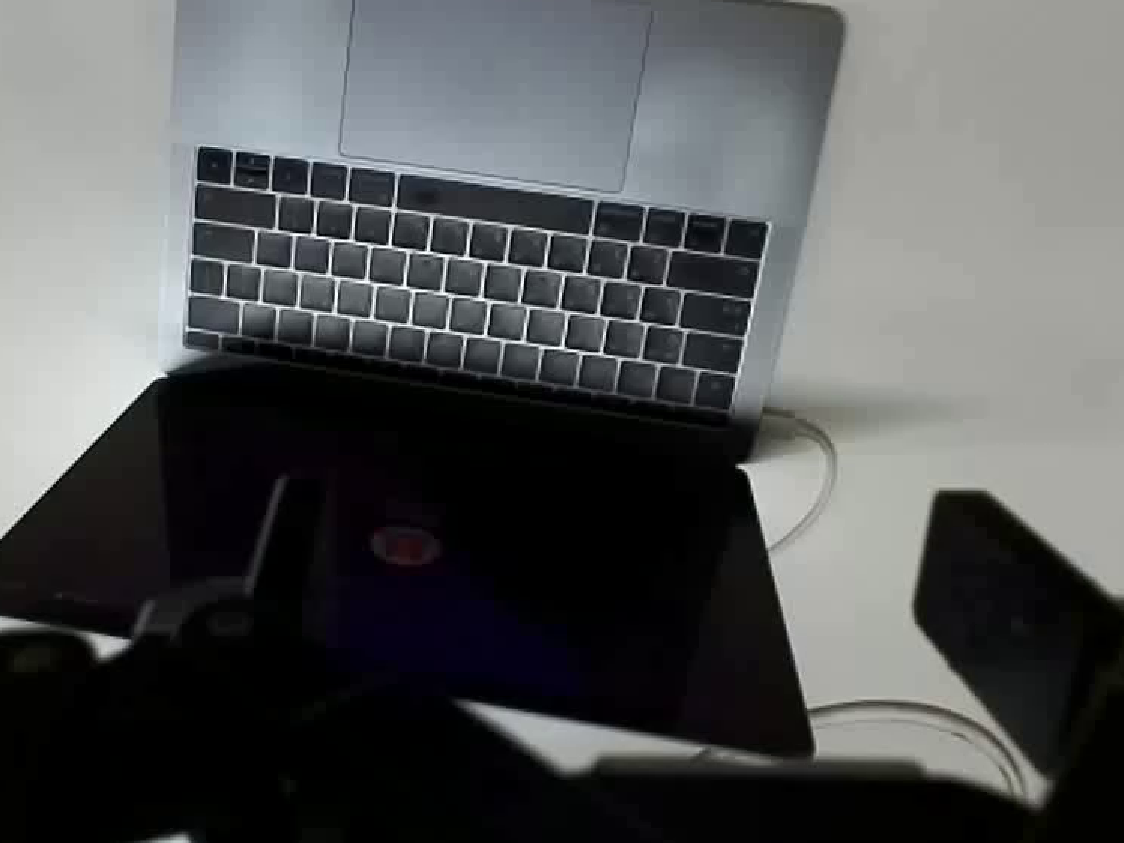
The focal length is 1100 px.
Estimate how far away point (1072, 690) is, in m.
0.126
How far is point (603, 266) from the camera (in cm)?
52.4
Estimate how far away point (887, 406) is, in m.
0.536
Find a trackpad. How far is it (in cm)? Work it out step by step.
Pixel: (492, 62)
Edge pixels: (350, 57), (635, 97)
Span in the image = sqrt((635 - 350)^2 + (97 - 57)^2) = 288 px
Real span ≈ 13.3 cm
Depth = focal length * real span / span in the image = 1100 * 13.3 / 288 = 50.8 cm
